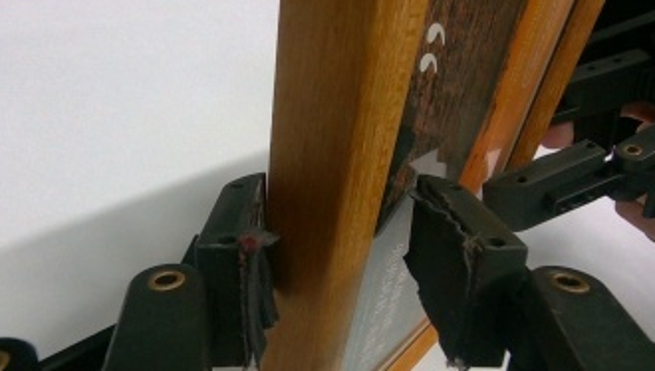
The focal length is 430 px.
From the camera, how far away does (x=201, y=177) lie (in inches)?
9.01

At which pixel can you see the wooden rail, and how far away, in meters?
[346, 108], 0.068 meters

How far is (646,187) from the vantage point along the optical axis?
0.499 feet

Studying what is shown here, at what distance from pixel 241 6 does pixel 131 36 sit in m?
0.12

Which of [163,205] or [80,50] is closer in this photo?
[163,205]

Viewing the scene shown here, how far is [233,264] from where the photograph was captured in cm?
7.2

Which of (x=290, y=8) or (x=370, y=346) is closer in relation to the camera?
(x=290, y=8)

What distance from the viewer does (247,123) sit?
0.27 metres

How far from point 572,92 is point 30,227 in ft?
0.78

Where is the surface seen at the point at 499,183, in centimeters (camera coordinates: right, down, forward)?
(5.8, -0.1, 14.9)

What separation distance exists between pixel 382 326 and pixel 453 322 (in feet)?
0.18

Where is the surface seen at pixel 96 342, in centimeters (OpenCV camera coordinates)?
(-3.6, 2.5, 6.5)

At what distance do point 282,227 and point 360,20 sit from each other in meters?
0.04

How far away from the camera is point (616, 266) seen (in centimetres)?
32.7

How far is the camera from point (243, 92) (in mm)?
293

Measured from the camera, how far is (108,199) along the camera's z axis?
198mm

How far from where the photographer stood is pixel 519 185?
14.7 centimetres

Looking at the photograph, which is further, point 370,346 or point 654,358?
point 370,346
